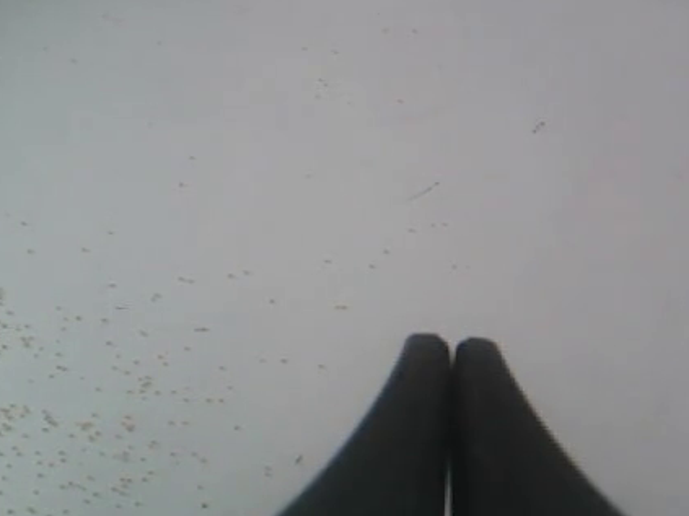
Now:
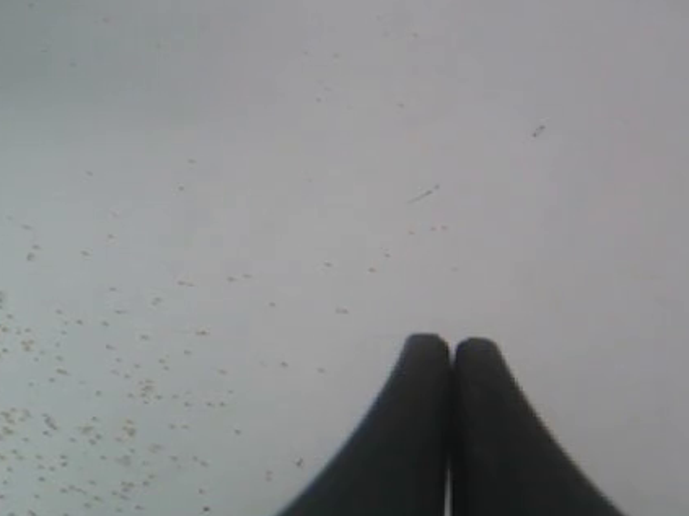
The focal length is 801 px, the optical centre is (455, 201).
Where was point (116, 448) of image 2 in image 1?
[115, 444]
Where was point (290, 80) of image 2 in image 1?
[290, 77]
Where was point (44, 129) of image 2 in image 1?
[44, 125]
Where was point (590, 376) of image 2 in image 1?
[589, 374]
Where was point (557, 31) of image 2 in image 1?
[558, 28]
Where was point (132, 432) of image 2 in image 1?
[131, 428]
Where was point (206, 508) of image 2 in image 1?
[204, 505]
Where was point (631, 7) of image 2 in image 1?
[631, 4]
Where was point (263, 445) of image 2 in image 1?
[262, 441]
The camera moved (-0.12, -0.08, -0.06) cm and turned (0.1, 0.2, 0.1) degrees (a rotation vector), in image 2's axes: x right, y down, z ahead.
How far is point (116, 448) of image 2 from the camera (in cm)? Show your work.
In image 1: (115, 444)
Lens distortion: small
Corrected for the turn = (115, 444) rotated by (-0.1, -0.2, -0.1) degrees = (112, 446)
Parallax in x = 112 - 116 = -4 px, too small to triangulate
Estimated depth ≈ 32.9 cm
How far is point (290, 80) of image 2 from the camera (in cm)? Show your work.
In image 1: (290, 77)
Lens distortion: small
Corrected for the turn = (290, 77) rotated by (-0.1, -0.2, -0.1) degrees = (287, 79)
Parallax in x = 287 - 290 = -3 px, too small to triangulate
Estimated depth ≈ 38.6 cm
